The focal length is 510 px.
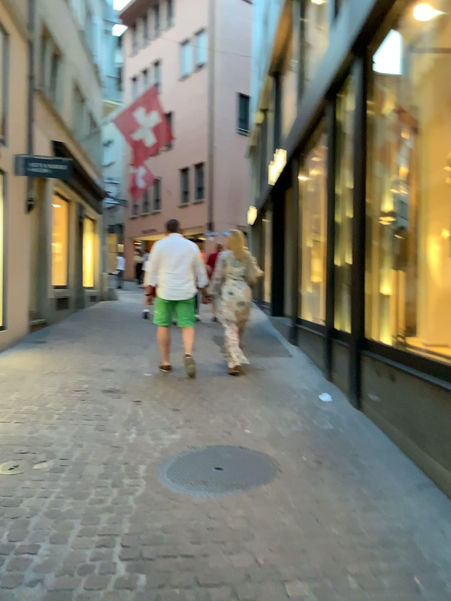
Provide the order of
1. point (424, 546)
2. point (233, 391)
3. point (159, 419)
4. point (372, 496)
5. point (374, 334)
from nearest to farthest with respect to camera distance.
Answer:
point (424, 546)
point (372, 496)
point (159, 419)
point (374, 334)
point (233, 391)

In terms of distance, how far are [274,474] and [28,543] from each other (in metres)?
1.33

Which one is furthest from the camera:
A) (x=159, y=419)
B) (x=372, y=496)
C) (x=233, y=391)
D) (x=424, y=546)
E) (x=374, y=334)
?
(x=233, y=391)

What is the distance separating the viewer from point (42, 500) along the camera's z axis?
8.78 feet

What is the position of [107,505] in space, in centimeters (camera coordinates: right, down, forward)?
(-61, 106, 262)

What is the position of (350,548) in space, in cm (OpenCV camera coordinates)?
(54, 106, 219)

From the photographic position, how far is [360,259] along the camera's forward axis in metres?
4.26

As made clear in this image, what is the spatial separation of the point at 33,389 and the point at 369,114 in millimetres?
3828

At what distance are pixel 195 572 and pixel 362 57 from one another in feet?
13.2

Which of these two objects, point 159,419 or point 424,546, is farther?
point 159,419

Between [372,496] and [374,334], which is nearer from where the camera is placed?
[372,496]

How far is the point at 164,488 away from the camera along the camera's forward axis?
2791 mm

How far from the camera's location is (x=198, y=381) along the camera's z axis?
495cm

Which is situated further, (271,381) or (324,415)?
(271,381)

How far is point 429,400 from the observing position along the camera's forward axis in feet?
9.43

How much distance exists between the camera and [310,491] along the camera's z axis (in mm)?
2706

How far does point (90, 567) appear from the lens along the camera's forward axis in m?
2.11

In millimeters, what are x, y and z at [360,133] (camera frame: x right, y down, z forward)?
(1149, -1422, 4315)

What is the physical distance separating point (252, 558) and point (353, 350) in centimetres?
243

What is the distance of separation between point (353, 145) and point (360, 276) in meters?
1.13

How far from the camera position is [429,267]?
432cm

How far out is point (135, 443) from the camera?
3.45 meters

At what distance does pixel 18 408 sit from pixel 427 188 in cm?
365
